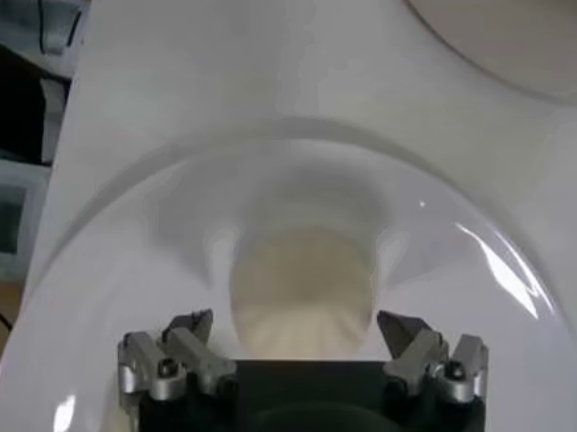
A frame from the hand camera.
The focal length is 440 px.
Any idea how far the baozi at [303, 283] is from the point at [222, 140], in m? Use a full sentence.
The segment joining the baozi at [303, 283] and the point at [222, 140] has a length of 0.103m.
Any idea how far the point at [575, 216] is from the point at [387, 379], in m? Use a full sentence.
The segment joining the point at [575, 216] and the point at [387, 379] has a length of 0.201m.
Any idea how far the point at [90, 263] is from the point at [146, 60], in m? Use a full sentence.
The segment joining the point at [90, 263] and the point at [146, 60] has a length of 0.139m.
